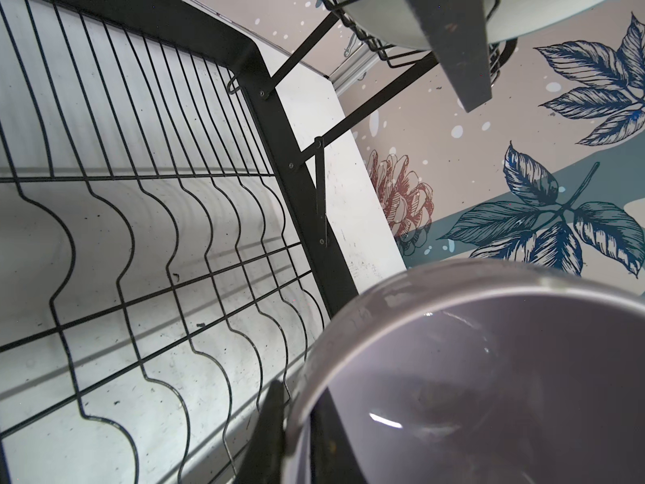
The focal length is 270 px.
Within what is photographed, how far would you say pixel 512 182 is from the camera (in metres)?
0.581

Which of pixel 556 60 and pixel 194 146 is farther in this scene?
pixel 556 60

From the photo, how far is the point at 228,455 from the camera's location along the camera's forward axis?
210 millimetres

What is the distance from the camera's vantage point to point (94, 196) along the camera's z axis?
18.3cm

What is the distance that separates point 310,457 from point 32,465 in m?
0.172

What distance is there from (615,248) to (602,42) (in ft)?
1.057

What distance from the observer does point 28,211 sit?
0.157m

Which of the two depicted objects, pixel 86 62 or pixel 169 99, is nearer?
pixel 86 62

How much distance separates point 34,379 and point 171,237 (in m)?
0.117

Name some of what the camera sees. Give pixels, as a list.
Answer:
- bowl (498, 377)

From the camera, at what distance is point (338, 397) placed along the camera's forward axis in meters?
0.110

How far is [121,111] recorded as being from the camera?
221mm

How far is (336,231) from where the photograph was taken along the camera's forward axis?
0.469m

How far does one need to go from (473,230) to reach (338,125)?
0.479m

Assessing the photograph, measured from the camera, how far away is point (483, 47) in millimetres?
116

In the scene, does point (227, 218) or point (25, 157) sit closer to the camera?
point (25, 157)

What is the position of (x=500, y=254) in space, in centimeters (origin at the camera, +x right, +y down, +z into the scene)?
(36.9, 2.3, 61.1)

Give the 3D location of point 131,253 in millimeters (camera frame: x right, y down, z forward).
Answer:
(-146, 8, 194)
